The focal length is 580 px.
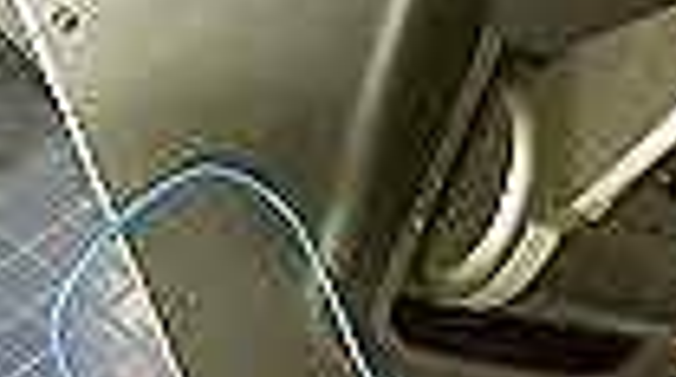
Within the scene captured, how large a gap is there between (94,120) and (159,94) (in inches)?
1.21

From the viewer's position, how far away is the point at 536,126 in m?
0.257

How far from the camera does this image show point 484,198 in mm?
267

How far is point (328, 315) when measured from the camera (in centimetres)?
32.9

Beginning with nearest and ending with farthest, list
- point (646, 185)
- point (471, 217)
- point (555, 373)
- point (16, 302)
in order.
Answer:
1. point (646, 185)
2. point (471, 217)
3. point (555, 373)
4. point (16, 302)

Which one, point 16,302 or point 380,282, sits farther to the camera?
point 16,302

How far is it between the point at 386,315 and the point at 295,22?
15.6 cm

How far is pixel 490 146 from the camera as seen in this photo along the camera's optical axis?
0.891 ft

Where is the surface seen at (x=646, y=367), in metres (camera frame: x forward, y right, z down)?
(0.411, 0.231, 0.133)

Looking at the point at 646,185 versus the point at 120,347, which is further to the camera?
the point at 120,347

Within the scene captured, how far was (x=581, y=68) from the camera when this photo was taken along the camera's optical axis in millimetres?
246

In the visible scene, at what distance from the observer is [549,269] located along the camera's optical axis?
9.97 inches

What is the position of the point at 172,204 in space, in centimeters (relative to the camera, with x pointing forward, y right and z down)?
(29.1, -8.0, 0.8)

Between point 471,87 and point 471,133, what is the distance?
23 mm

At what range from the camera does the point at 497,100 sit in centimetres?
27.6

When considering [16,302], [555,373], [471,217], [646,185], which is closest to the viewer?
[646,185]

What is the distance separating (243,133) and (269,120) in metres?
0.014

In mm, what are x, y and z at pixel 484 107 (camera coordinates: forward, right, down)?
(284, 71, -39)

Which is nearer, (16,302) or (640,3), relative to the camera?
(640,3)

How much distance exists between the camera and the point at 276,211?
0.305 meters

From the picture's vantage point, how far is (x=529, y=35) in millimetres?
361

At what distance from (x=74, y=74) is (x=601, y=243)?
0.799 ft

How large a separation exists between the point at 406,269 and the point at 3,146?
437 mm
